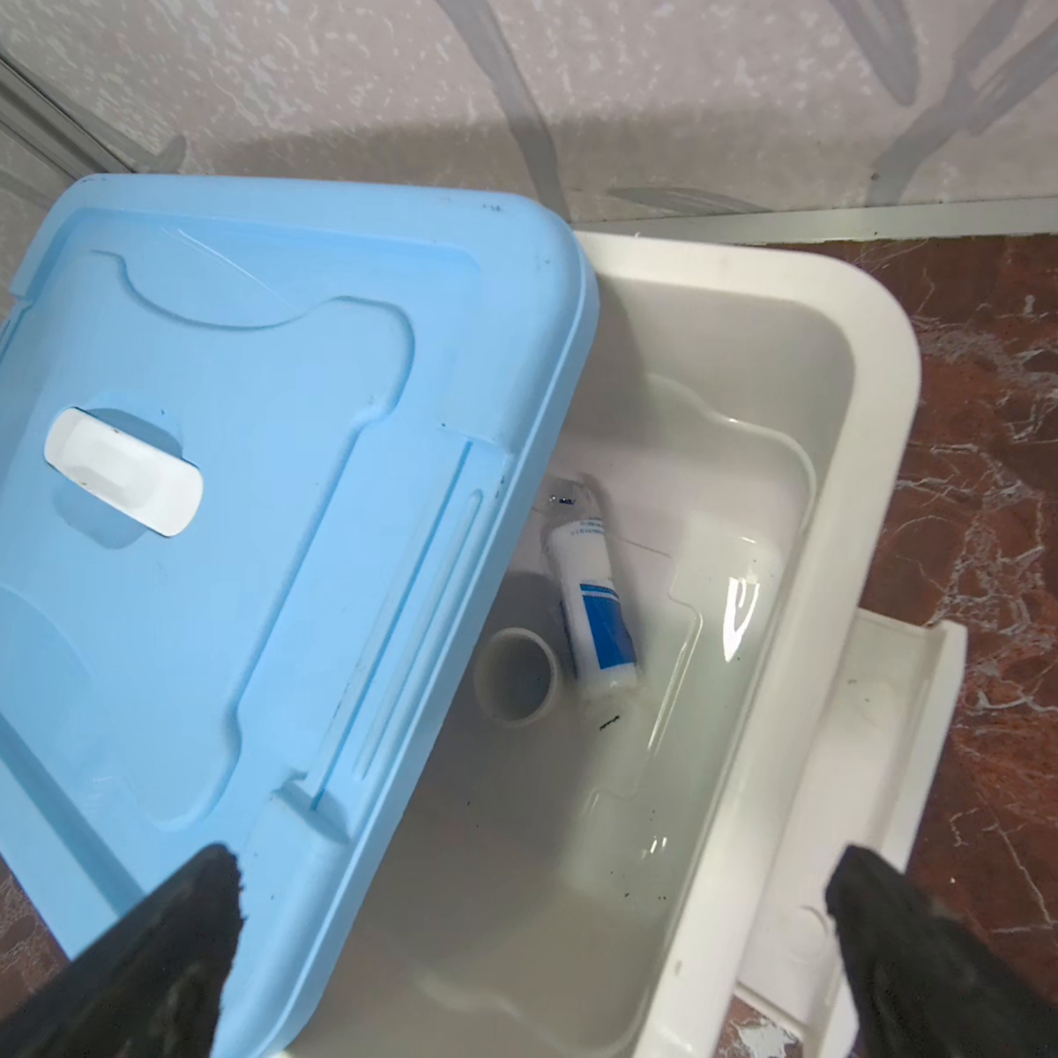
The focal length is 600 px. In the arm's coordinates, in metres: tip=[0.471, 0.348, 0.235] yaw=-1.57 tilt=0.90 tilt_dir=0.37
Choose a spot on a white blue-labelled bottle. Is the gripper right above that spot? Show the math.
White blue-labelled bottle: pixel (596, 605)
Where the gripper would land: (593, 845)
Offset right in the picture ≈ -0.042 m
Offset up in the picture ≈ 0.084 m
Picture right, in the arm's axes = (cos(yaw), sin(yaw)) = (cos(-1.57), sin(-1.57)) = (0.001, -1.000)
Picture up, in the arm's axes = (-sin(yaw), cos(yaw)) = (1.000, 0.001)
Move = offset right × picture right + offset up × picture up = -0.042 × (0.001, -1.000) + 0.084 × (1.000, 0.001) = (0.084, 0.042) m
Target = tip + move = (0.471, 0.348) + (0.084, 0.042) = (0.555, 0.390) m
Distance to move = √(0.084² + 0.042²) = 0.094 m
Lined up (within 0.02 m)? 0.094 ≥ 0.02, so no
